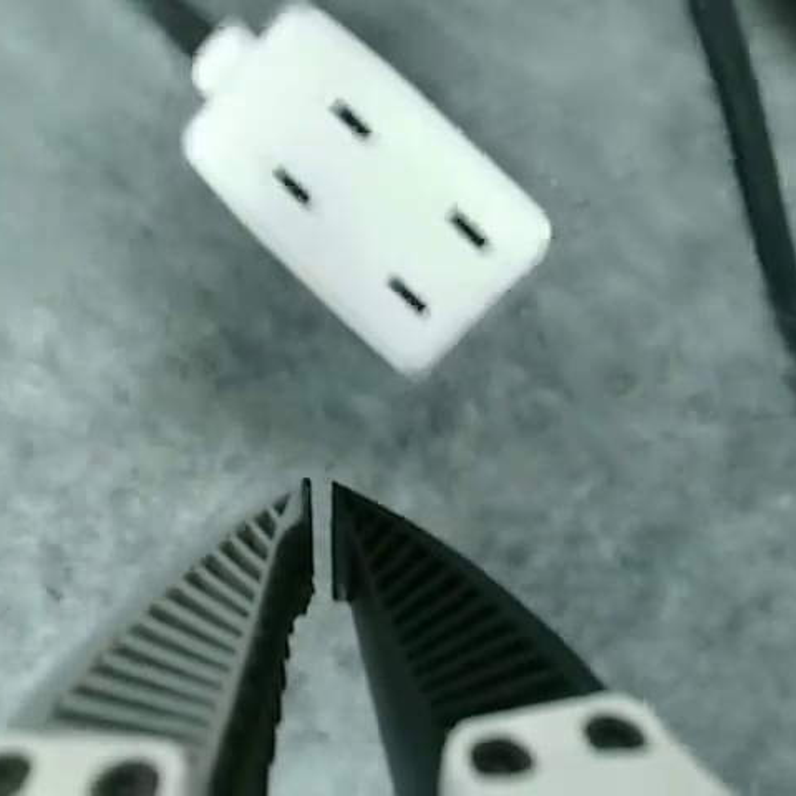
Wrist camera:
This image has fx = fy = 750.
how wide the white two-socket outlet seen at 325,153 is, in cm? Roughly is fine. 3
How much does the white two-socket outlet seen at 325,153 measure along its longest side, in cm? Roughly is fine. 6
